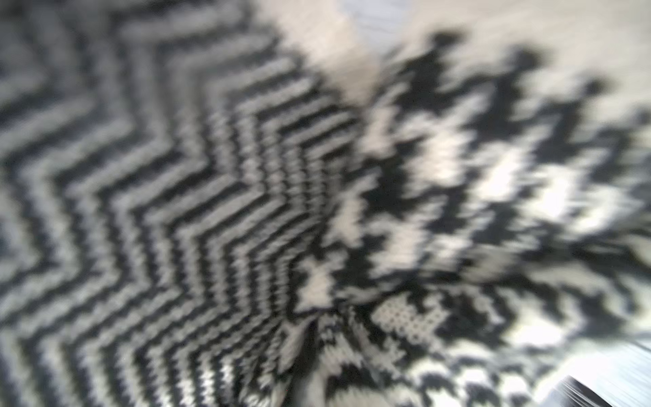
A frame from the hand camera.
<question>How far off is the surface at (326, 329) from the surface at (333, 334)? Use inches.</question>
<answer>0.1 inches</answer>
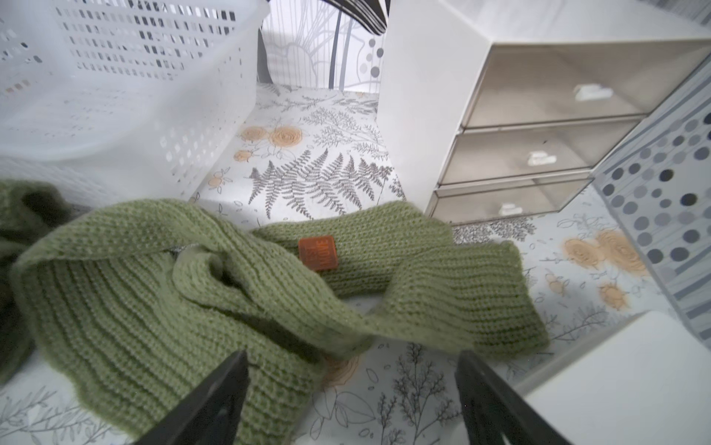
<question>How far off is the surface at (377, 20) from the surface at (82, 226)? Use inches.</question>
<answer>15.2 inches</answer>
